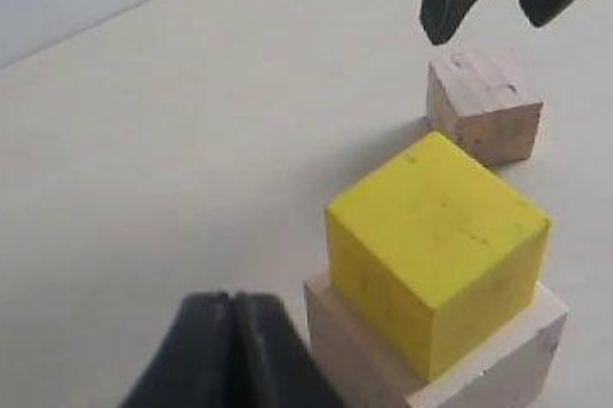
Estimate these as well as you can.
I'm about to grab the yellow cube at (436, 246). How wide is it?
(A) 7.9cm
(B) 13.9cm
A
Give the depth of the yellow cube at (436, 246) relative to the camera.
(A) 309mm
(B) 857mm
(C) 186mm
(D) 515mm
A
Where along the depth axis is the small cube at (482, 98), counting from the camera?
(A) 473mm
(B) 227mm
A
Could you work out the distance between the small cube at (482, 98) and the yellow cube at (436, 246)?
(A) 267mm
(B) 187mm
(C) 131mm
B
